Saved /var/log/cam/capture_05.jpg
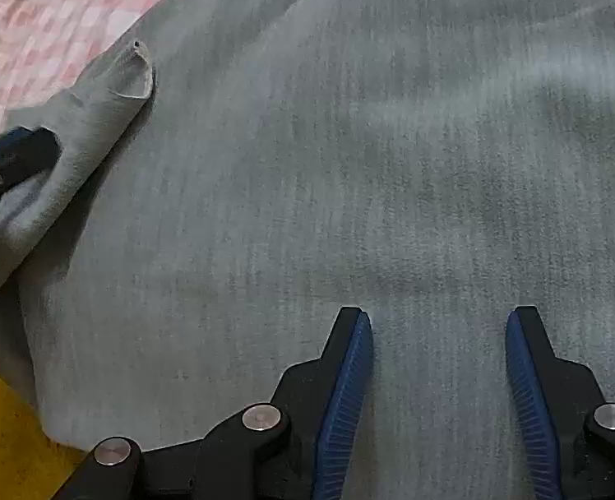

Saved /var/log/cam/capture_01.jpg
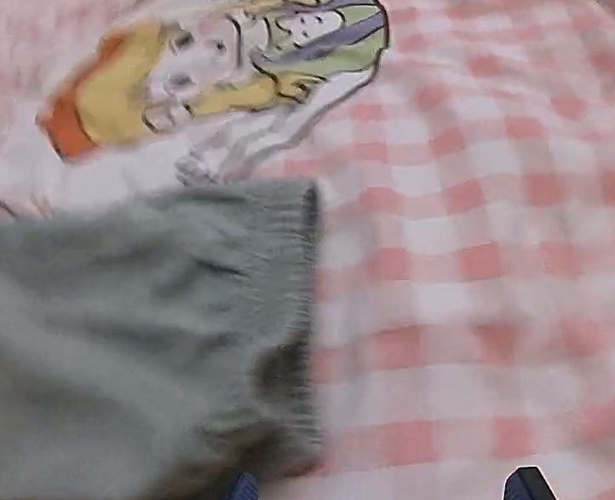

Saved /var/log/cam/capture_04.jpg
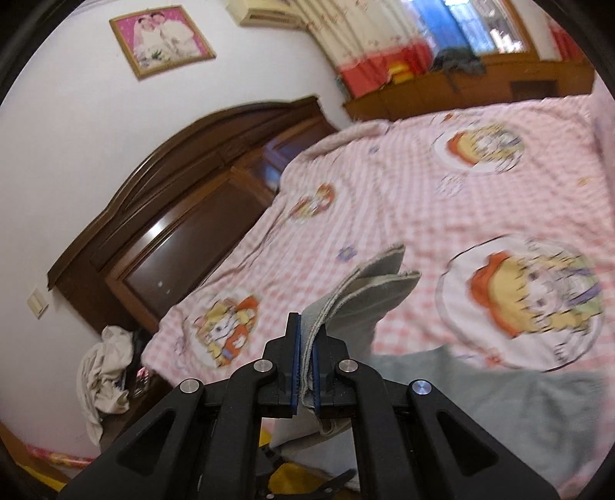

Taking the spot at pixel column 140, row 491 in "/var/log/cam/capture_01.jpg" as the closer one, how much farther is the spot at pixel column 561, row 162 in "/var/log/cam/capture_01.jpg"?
4.5 cm

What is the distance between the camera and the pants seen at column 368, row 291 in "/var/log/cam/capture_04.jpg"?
12.7 cm

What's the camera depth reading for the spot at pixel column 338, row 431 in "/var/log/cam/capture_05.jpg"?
9.0 cm

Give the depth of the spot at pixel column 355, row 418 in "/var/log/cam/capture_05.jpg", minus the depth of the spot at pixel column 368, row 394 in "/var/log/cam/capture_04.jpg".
3.9 cm

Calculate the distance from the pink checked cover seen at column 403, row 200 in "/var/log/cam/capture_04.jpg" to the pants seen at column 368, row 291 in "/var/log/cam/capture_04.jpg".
61.0 cm

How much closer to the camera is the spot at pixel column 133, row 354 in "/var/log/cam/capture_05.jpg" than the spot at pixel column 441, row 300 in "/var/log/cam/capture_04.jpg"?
18.7 cm

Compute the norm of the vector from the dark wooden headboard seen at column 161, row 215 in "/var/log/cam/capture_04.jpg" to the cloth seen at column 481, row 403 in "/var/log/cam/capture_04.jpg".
109.6 cm

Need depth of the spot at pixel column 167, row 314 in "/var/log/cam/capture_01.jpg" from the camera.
20.7 cm

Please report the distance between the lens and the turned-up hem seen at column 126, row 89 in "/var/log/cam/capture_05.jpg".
20.3 cm

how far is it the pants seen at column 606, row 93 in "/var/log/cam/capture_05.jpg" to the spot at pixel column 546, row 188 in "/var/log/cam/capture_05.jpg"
2.9 cm

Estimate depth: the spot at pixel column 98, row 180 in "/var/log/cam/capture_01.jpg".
30.2 cm

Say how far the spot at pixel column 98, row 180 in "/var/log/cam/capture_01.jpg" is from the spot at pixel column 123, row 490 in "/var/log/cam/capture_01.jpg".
19.3 cm

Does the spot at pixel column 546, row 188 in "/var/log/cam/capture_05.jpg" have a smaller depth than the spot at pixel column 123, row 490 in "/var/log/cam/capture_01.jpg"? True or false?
true

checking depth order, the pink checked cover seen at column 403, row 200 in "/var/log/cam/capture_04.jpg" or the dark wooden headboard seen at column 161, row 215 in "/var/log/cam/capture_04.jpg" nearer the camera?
the pink checked cover

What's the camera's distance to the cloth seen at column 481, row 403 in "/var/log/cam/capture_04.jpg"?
19.1 cm

